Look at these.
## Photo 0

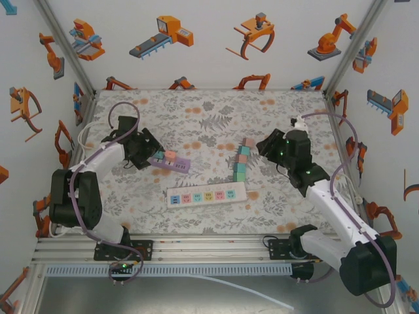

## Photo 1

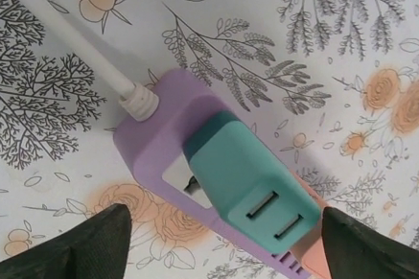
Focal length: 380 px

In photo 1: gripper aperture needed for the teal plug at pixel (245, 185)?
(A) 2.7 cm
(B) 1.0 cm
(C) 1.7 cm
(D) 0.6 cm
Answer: A
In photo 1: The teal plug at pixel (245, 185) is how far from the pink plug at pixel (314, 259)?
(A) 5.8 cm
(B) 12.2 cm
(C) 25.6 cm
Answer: A
